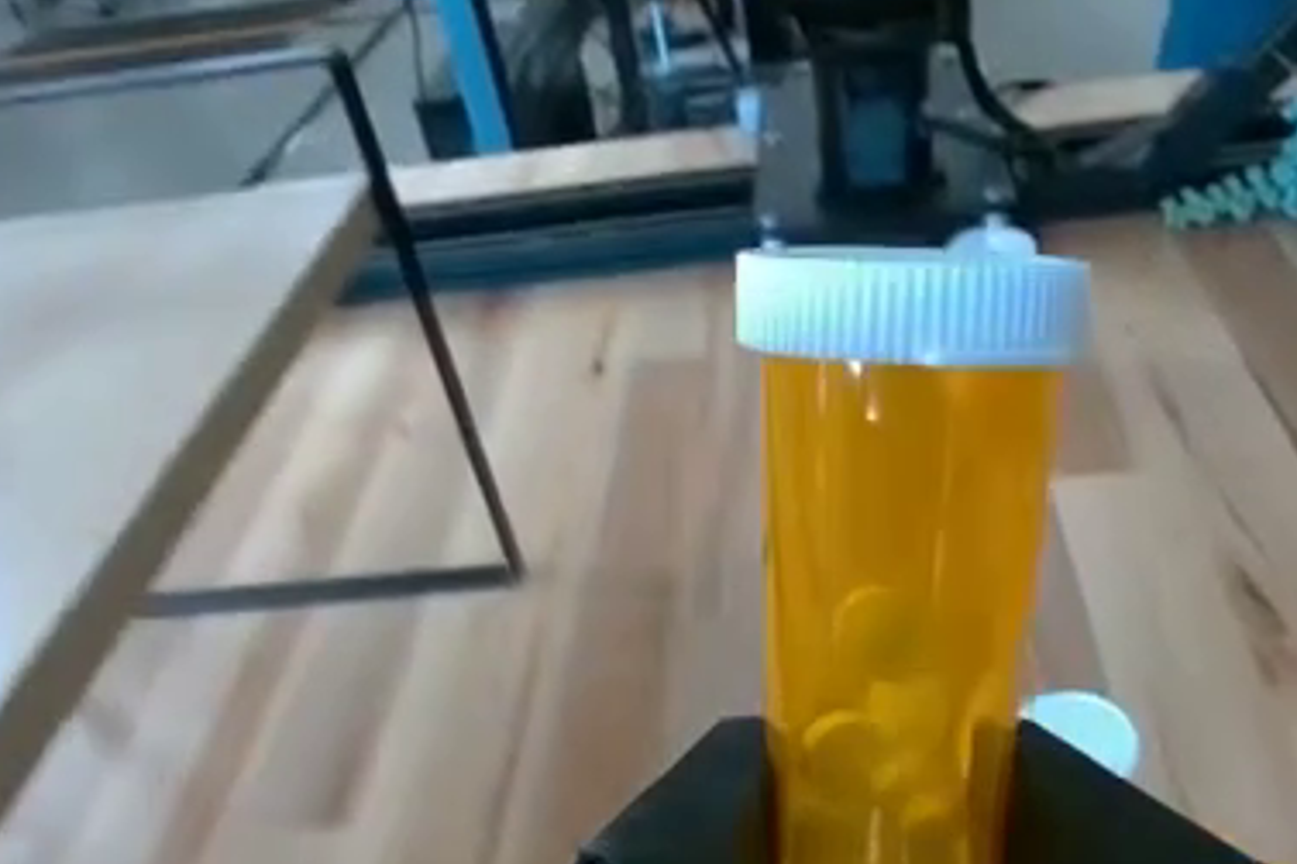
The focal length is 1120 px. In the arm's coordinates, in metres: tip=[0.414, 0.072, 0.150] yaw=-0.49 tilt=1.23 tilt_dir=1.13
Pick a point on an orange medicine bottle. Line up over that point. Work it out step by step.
Orange medicine bottle: pixel (889, 679)
Spot straight below the gripper: (898, 775)
Error right in the picture ≈ 0.000 m
Error up in the picture ≈ -0.009 m (measured parallel to the ground, though from here the point appears above the landing spot)
Picture right, in the arm's axes = (cos(yaw), sin(yaw)) = (cos(-0.49), sin(-0.49)) = (0.882, -0.471)
Picture up, in the arm's axes = (-sin(yaw), cos(yaw)) = (0.471, 0.882)
Move = error right × picture right + error up × picture up = 0.000 × (0.882, -0.471) + (-0.009) × (0.471, 0.882) = (-0.004, -0.008) m
Target = tip + move = (0.414, 0.072) + (-0.004, -0.008) = (0.410, 0.064) m
Distance to move = √((-0.004)² + (-0.008)²) = 0.009 m
Already lined up (within 0.02 m)? 0.009 < 0.02, so yes
